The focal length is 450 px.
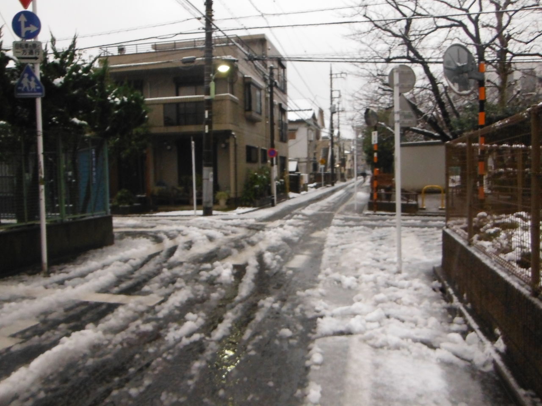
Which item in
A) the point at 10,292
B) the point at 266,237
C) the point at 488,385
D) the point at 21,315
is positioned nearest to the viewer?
the point at 488,385

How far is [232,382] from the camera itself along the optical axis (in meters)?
3.54

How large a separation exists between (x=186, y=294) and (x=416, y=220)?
10.0 m

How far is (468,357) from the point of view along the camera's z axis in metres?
3.91

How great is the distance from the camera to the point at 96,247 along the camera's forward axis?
9531mm

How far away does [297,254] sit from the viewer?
8.98 m

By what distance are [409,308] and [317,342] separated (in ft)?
4.71

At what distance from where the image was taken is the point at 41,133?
728cm

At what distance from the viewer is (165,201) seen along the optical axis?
2194 cm

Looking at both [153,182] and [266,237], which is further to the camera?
[153,182]

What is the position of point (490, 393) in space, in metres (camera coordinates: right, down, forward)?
(1.60, 1.40, 3.31)

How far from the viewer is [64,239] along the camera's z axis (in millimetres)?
8445

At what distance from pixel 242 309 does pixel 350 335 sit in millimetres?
1452

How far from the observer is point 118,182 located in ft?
74.8

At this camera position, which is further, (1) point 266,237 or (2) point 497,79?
(2) point 497,79

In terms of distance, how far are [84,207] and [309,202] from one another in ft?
51.5

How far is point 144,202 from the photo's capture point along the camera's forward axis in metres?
20.7

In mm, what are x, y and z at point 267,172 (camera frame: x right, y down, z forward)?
(-169, -1607, 24031)

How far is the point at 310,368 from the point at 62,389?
195 cm

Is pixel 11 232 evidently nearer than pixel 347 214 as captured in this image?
Yes

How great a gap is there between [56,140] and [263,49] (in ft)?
73.8

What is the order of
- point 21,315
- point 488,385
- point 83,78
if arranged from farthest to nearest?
point 83,78 → point 21,315 → point 488,385

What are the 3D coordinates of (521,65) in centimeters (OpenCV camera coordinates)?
(1204, -664, 2180)
